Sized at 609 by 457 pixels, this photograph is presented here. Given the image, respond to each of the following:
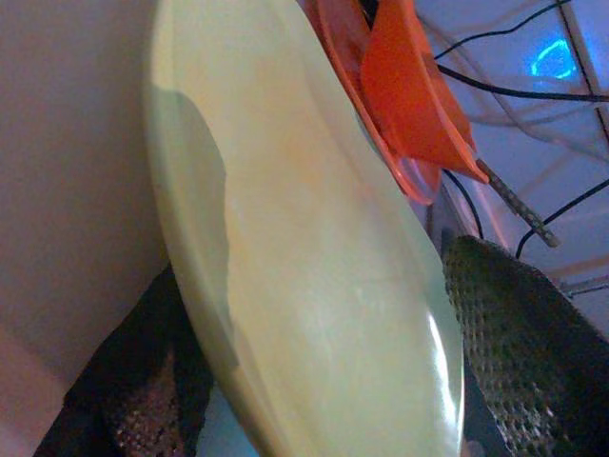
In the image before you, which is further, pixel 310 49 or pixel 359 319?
pixel 310 49

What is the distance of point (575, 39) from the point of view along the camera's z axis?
421 mm

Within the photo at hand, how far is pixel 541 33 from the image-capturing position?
1.389ft

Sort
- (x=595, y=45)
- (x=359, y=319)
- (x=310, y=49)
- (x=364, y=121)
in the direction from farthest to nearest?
(x=595, y=45)
(x=364, y=121)
(x=310, y=49)
(x=359, y=319)

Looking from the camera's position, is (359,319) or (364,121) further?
(364,121)

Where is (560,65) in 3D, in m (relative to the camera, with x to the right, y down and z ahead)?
(0.290, -0.192, 0.434)

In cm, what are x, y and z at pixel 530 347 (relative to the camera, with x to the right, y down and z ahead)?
(3.8, 1.9, 6.4)

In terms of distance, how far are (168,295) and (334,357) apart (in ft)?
0.227

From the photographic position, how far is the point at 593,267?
1.740 feet

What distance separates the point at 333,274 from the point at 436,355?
0.263 feet

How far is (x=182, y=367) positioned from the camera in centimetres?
6.4

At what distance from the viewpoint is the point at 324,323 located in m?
0.121

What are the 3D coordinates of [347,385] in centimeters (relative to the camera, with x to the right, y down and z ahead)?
(1.2, 4.8, 12.0)

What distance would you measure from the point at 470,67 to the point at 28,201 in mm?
495

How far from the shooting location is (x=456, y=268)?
94 millimetres

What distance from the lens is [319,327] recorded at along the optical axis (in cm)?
11.8

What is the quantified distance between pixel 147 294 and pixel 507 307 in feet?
0.215

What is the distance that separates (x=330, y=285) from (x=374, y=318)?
0.033 metres

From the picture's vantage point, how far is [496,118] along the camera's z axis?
48.4cm

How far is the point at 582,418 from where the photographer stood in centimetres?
5.5

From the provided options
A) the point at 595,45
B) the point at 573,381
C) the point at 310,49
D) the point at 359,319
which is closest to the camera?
the point at 573,381

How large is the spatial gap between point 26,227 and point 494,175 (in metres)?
0.307

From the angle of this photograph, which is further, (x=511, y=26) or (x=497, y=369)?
(x=511, y=26)
